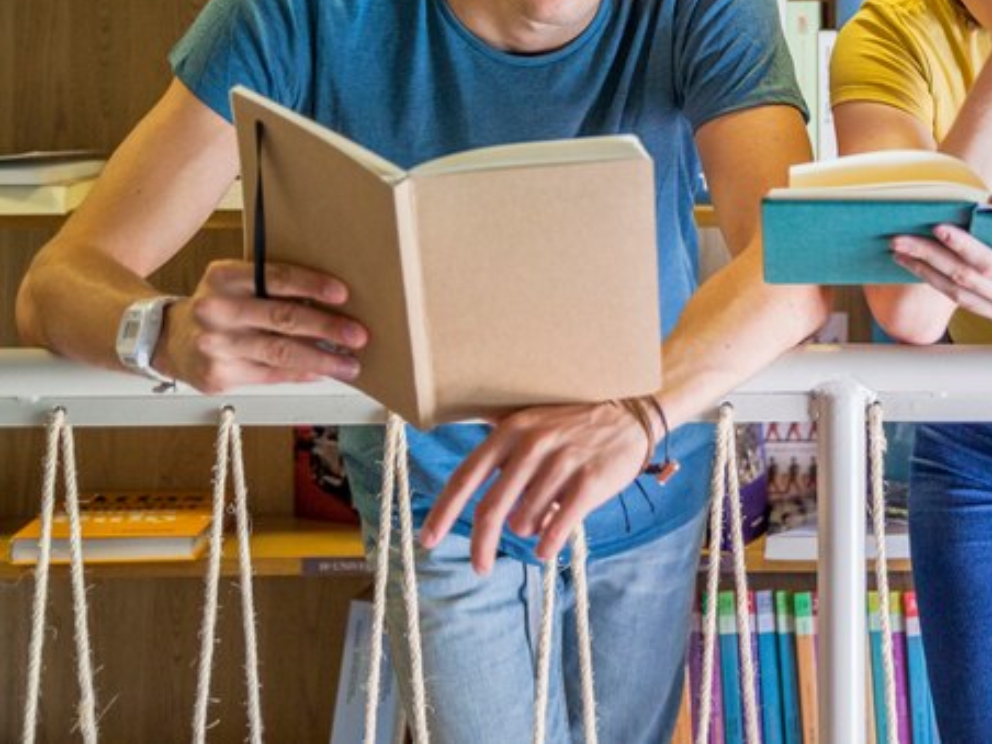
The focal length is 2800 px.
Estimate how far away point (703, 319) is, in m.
1.981
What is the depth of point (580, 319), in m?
1.784
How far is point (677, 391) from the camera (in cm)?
191.8
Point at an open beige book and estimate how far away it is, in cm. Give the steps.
Position in the image: (470, 262)
Endpoints: (246, 183), (655, 328)
Size in pixels = √((655 − 246)² + (328 − 183)²) = 434 px
True size ≈ 27.2 cm
Distance = focal length × true size / size in pixels = 2800 × 27.2 / 434 = 175.5 cm
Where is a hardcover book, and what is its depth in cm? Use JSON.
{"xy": [949, 189], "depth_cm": 174.6}
